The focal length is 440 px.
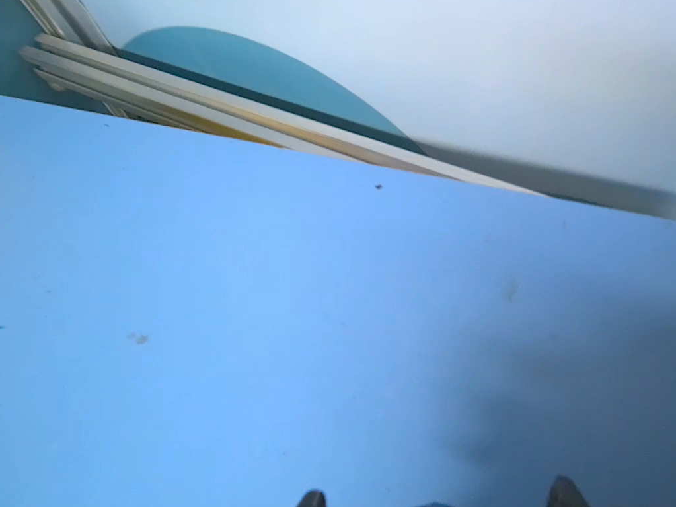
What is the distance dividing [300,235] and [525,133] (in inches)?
6.32

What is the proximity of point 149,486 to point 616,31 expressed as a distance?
26.8 centimetres

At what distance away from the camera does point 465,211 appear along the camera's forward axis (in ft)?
0.646

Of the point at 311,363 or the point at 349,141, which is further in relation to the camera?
the point at 349,141

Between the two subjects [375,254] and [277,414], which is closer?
[277,414]

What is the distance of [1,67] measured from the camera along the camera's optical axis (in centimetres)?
48.2

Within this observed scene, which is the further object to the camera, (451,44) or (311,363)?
(451,44)

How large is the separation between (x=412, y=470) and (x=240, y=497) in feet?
0.192

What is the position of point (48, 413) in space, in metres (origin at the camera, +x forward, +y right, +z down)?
(0.196, -0.110, 0.059)

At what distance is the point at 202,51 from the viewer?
16.12 inches

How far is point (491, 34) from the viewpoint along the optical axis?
0.241 m

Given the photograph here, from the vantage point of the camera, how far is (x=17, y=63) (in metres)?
0.490

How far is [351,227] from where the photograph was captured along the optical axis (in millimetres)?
209

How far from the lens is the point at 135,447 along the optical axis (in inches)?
6.99

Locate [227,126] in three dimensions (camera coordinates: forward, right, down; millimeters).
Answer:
(358, -79, -89)

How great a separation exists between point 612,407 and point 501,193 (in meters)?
0.098

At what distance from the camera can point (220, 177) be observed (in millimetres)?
250

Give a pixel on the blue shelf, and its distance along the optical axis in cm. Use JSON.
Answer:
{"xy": [125, 303], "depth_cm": 21.8}
